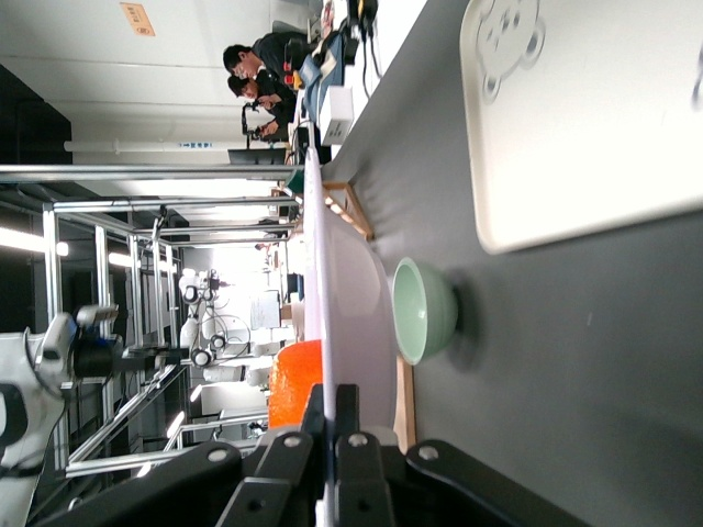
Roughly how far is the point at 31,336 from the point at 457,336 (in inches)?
27.22

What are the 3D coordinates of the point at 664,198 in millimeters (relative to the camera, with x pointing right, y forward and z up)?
(181, 246, 39)

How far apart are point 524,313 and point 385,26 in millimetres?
663

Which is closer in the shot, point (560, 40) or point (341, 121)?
point (560, 40)

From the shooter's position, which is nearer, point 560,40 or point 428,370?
point 560,40

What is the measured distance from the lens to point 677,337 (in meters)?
0.246

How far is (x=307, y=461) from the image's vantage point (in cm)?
11.0

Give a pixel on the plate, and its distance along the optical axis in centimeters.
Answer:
(342,309), 17.1 centimeters

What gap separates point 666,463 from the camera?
25.7 cm

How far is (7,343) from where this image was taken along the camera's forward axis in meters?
0.689

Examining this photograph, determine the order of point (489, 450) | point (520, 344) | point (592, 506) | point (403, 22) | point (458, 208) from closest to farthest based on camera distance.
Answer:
point (592, 506) → point (520, 344) → point (489, 450) → point (458, 208) → point (403, 22)

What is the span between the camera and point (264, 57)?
10.207 ft

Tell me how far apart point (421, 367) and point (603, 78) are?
48.5 cm

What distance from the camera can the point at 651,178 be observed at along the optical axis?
0.253 metres

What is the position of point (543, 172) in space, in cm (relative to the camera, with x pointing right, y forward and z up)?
(15.8, 35.5, 7.8)

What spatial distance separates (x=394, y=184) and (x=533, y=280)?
16.74 inches

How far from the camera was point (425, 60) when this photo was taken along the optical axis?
1.973 ft

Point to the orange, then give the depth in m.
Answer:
(296, 381), 0.202 m

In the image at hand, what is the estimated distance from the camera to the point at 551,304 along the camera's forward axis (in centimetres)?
35.5
